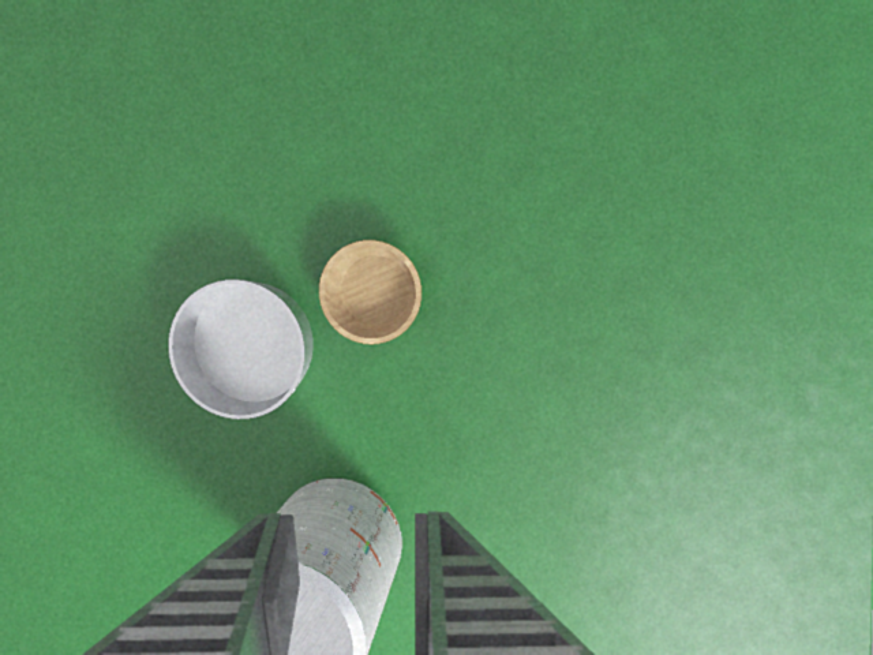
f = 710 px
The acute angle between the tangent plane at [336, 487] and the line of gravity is 0 deg.
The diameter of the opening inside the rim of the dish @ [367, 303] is 4.9 cm.
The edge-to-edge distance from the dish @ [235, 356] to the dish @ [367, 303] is 1.3 cm.
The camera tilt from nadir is 10 deg.
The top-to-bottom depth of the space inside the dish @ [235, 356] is 2.1 cm.
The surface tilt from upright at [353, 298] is 90 deg.
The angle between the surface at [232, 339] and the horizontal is 0 deg.
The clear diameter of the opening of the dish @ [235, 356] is 7.0 cm.
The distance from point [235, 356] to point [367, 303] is 8.1 cm.
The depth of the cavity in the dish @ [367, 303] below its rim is 1.5 cm.
